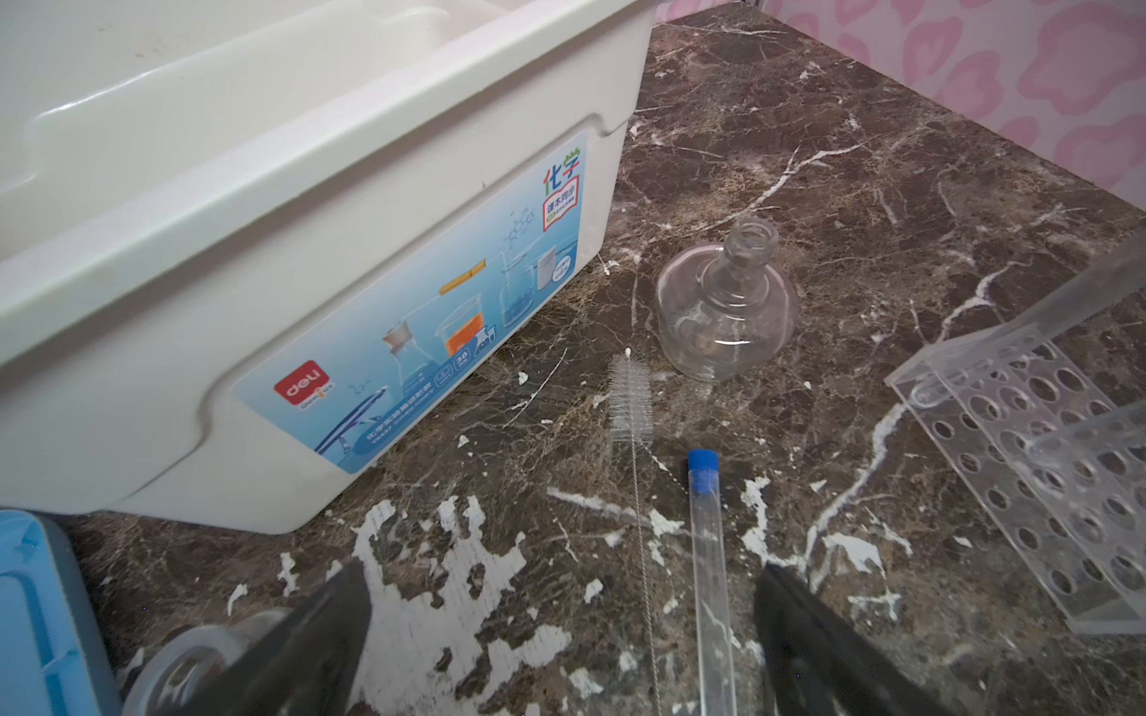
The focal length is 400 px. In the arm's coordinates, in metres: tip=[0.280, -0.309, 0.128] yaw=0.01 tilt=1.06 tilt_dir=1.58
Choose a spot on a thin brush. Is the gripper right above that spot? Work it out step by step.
Thin brush: pixel (631, 398)
Going straight down, the gripper lands at: (556, 618)
Offset right in the picture ≈ 0.045 m
Offset up in the picture ≈ 0.103 m
Picture right, in the arm's axes = (cos(yaw), sin(yaw)) = (cos(0.01), sin(0.01)) = (1.000, 0.010)
Picture up, in the arm's axes = (-sin(yaw), cos(yaw)) = (-0.010, 1.000)
Move = offset right * picture right + offset up * picture up = 0.045 * (1.000, 0.010) + 0.103 * (-0.010, 1.000) = (0.044, 0.103) m
Goal = tip + move = (0.280, -0.309) + (0.044, 0.103) = (0.324, -0.206) m
Length of the move = sqrt(0.044^2 + 0.103^2) = 0.112 m
Lined up (within 0.02 m)? 0.112 >= 0.02, so no
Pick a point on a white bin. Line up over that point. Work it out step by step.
White bin: pixel (311, 204)
Going straight down, the gripper lands at: (556, 618)
Offset right in the picture ≈ -0.066 m
Offset up in the picture ≈ 0.086 m
Picture right, in the arm's axes = (cos(yaw), sin(yaw)) = (cos(0.01), sin(0.01)) = (1.000, 0.010)
Picture up, in the arm's axes = (-sin(yaw), cos(yaw)) = (-0.010, 1.000)
Move = offset right * picture right + offset up * picture up = -0.066 * (1.000, 0.010) + 0.086 * (-0.010, 1.000) = (-0.067, 0.085) m
Goal = tip + move = (0.280, -0.309) + (-0.067, 0.085) = (0.213, -0.224) m
Length of the move = sqrt((-0.067)^2 + 0.085^2) = 0.108 m
Lined up before moving (within 0.02 m)? 0.108 >= 0.02, so no
